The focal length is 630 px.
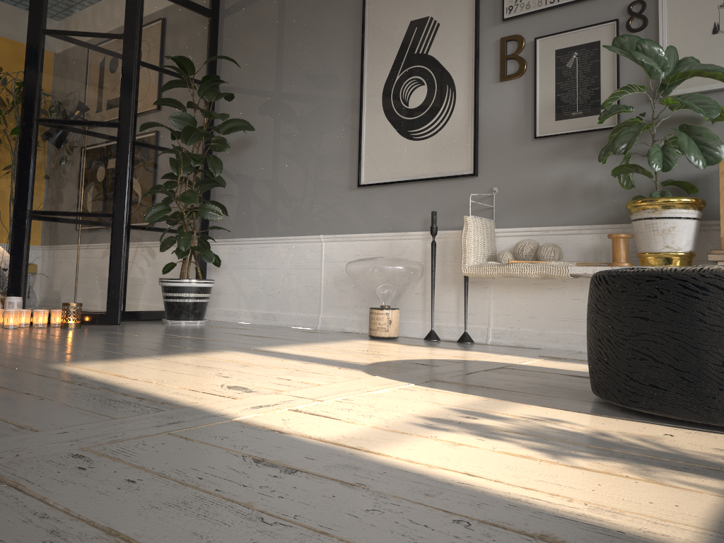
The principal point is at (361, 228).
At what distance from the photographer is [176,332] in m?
3.40

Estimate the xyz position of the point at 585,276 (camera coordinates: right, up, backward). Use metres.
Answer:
(1.06, -0.23, -2.98)

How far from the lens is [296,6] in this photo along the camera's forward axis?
4382mm

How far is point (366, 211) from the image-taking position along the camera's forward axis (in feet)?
12.6

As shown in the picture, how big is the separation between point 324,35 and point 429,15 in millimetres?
849

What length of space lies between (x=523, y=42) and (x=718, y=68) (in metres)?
1.04

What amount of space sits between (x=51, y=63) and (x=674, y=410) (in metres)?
3.80

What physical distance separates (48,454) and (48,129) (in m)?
3.23

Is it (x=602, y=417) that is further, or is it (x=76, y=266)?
(x=76, y=266)

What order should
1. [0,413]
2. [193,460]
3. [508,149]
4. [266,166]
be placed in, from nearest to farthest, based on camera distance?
[193,460] < [0,413] < [508,149] < [266,166]

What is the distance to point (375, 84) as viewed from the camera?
3.85 meters

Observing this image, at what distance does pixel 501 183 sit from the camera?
3.30m

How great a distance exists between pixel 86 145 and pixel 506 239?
2526 mm

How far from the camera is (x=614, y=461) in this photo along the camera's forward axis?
1.05 metres

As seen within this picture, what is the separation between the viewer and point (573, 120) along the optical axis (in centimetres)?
306

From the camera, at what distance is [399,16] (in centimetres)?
379

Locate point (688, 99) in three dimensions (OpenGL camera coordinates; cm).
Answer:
(127, 50, -243)

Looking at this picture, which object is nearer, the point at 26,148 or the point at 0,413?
the point at 0,413

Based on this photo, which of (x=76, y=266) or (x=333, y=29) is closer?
(x=76, y=266)

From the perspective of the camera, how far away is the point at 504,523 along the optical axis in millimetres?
761

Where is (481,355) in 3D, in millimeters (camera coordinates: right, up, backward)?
(507, -538, -2661)

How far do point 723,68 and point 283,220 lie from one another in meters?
2.73

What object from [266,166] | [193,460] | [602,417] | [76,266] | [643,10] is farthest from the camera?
[266,166]
